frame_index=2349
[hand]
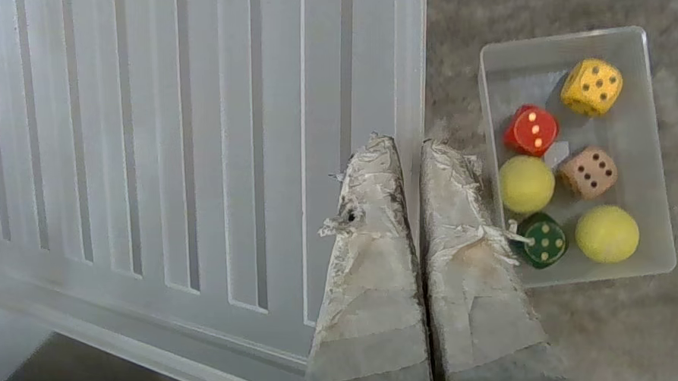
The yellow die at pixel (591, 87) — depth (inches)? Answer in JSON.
{"value_in": 21.0}

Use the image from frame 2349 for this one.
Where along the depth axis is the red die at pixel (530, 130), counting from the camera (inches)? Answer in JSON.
{"value_in": 21.3}

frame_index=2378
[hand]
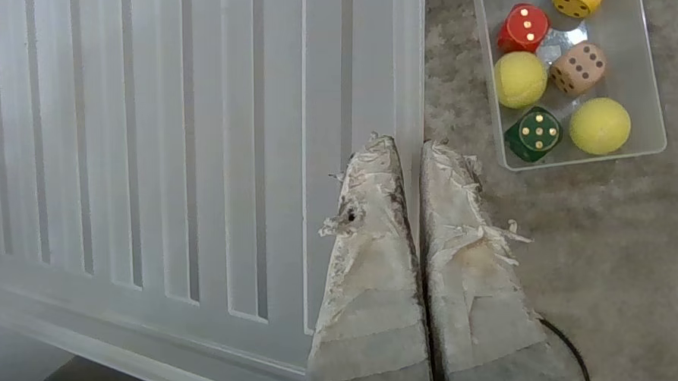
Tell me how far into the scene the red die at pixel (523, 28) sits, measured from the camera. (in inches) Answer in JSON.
{"value_in": 22.0}

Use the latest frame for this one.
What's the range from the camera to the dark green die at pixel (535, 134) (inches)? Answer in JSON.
{"value_in": 21.8}

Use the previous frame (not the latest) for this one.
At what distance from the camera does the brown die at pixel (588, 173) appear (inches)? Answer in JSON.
{"value_in": 21.1}

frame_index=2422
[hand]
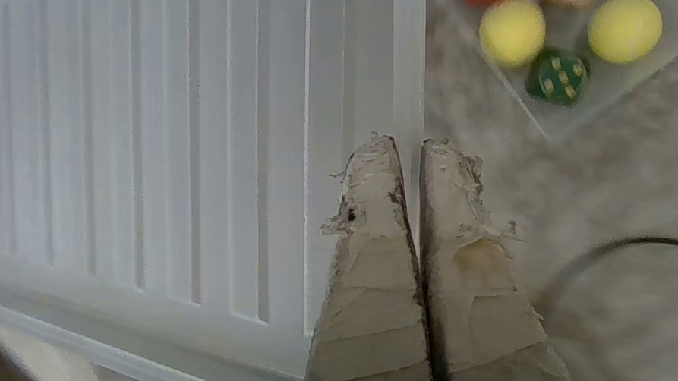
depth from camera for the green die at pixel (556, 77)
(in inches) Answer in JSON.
{"value_in": 19.0}

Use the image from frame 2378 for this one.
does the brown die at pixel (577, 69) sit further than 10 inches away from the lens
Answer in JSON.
{"value": true}

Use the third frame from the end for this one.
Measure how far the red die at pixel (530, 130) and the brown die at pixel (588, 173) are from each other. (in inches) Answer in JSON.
{"value_in": 3.2}

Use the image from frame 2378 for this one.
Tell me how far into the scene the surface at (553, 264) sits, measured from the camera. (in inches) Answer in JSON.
{"value_in": 23.6}

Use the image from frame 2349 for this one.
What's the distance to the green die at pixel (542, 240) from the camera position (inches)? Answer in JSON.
{"value_in": 21.2}

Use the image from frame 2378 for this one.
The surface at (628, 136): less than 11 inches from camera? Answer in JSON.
{"value": false}

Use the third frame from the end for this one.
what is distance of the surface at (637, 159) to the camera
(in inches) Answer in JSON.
{"value_in": 20.7}

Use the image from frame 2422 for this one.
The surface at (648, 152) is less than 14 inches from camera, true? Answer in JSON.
{"value": false}

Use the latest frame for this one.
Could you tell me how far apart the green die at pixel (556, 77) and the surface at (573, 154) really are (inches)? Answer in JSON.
{"value_in": 4.2}

